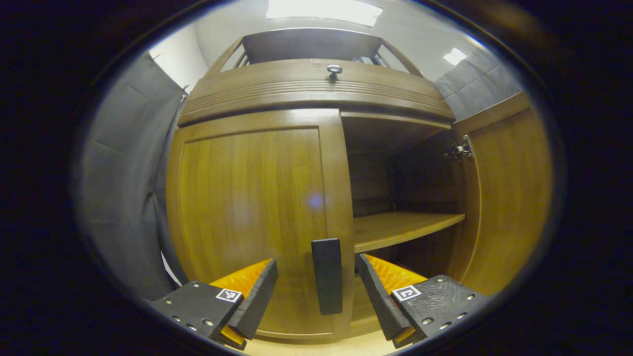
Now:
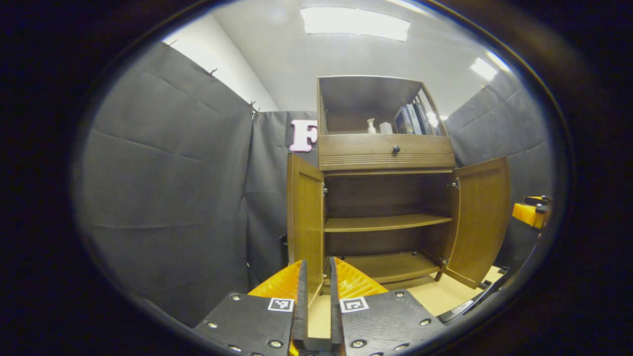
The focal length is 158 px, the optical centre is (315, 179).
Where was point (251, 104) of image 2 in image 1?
[184, 88]
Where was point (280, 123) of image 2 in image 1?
hidden
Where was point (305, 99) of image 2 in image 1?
hidden
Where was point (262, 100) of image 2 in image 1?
hidden
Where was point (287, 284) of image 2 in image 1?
on the gripper
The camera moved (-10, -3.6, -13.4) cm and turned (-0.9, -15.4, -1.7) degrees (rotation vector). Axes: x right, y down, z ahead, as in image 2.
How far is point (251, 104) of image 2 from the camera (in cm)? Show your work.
In image 1: (184, 88)
Lens distortion: too large to triangulate
Depth by eye ≈ 55.9 cm
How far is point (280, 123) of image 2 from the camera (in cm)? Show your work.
In image 1: hidden, so can't triangulate
Depth by eye ≈ 53.5 cm
